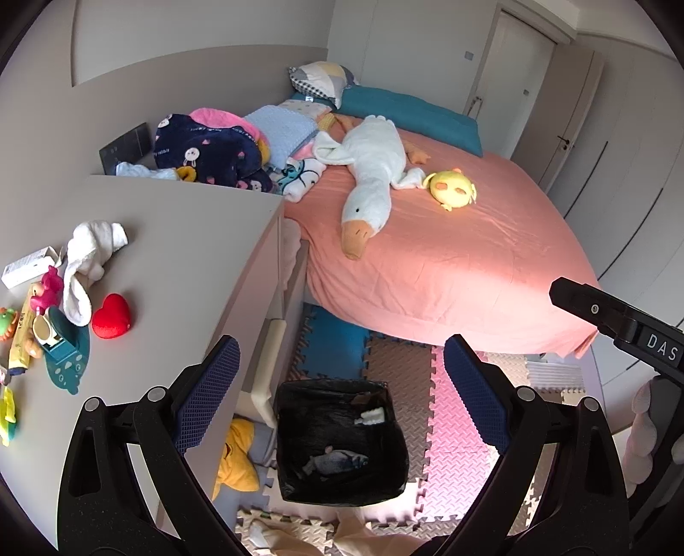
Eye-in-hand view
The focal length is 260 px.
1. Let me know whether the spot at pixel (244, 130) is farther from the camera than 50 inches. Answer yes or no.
No
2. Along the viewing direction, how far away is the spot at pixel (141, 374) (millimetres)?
167 millimetres
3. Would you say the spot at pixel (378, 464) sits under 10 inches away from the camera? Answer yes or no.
No
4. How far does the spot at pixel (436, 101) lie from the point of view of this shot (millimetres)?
2258 millimetres
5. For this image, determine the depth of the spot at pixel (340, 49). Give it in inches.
76.9 inches
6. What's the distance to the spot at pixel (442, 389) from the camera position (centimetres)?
94.2 centimetres
